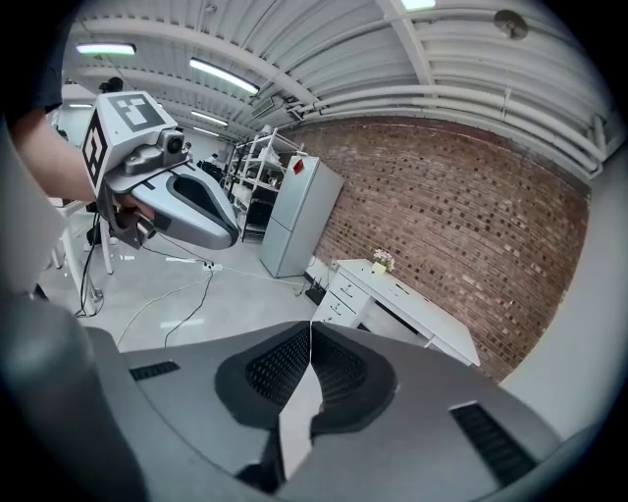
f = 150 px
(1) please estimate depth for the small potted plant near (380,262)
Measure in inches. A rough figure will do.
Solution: about 52 inches
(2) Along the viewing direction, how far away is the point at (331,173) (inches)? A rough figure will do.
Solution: about 65 inches
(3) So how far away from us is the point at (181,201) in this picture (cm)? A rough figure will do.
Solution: about 11 centimeters
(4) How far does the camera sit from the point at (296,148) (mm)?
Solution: about 2630 millimeters
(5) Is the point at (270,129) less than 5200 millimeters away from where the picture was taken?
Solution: yes
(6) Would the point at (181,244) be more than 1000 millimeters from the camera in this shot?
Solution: yes
